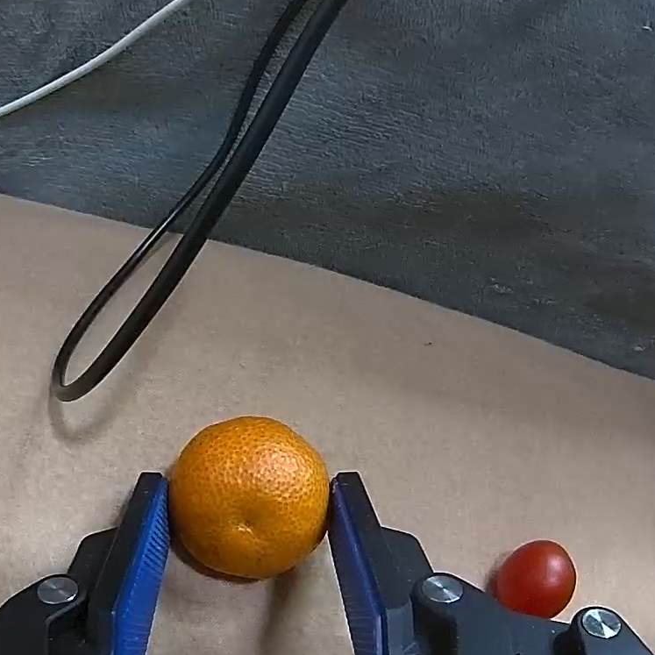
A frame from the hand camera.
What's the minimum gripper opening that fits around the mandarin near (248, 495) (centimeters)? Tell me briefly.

Edge to edge, the mandarin near (248, 495) spans 3.4 cm.

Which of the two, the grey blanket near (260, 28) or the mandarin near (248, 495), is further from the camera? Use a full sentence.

As for the grey blanket near (260, 28) and the mandarin near (248, 495), the farther away is the grey blanket.

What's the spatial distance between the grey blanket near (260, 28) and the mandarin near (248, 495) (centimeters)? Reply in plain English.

Straight-line distance, the grey blanket near (260, 28) to the mandarin near (248, 495): 12.1 cm.

